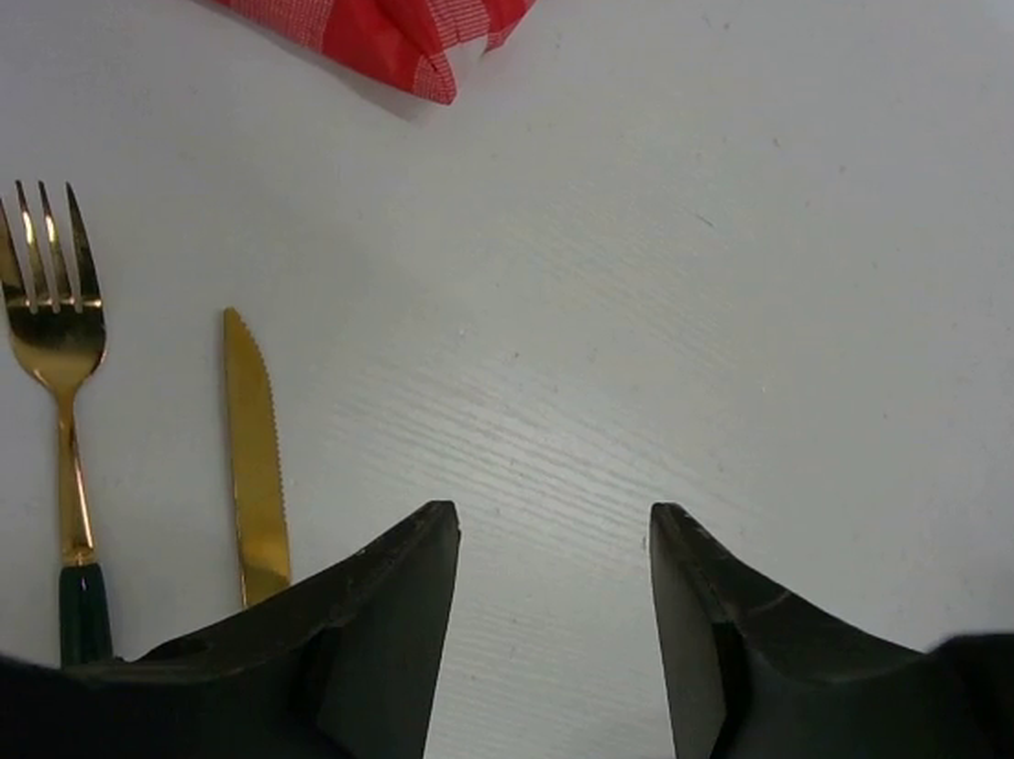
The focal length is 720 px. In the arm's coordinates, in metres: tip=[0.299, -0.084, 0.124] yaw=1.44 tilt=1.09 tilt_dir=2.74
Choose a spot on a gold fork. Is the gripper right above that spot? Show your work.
Gold fork: pixel (63, 354)
Spot straight below the gripper: (425, 526)
Offset right in the picture ≈ -0.111 m
Offset up in the picture ≈ 0.051 m
Picture right, in the arm's axes = (cos(yaw), sin(yaw)) = (cos(1.44), sin(1.44)) = (0.130, 0.991)
Picture up, in the arm's axes = (-sin(yaw), cos(yaw)) = (-0.991, 0.130)
Move = offset right * picture right + offset up * picture up = -0.111 * (0.130, 0.991) + 0.051 * (-0.991, 0.130) = (-0.065, -0.103) m
New position = tip + move = (0.299, -0.084) + (-0.065, -0.103) = (0.234, -0.187) m
Distance to move = sqrt((-0.065)^2 + (-0.103)^2) = 0.122 m
Lined up (within 0.02 m)? 0.122 >= 0.02, so no
